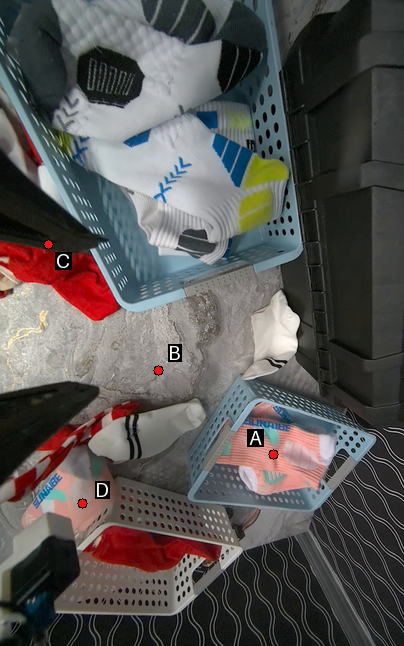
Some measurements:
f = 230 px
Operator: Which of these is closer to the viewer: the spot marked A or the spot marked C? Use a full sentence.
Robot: Between the spot marked A and the spot marked C, the one that comes first in depth is the spot marked C.
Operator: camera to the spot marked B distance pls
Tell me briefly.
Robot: The spot marked B sits 14.4 inches from the camera.
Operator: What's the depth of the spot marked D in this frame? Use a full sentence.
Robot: The camera depth at the spot marked D is 12.8 inches.
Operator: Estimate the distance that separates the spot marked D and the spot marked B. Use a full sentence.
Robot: The direct distance between the spot marked D and the spot marked B works out to 8.3 inches.
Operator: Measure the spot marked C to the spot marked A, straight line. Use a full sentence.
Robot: The vector from the spot marked C to the spot marked A has a length of 17.9 inches.
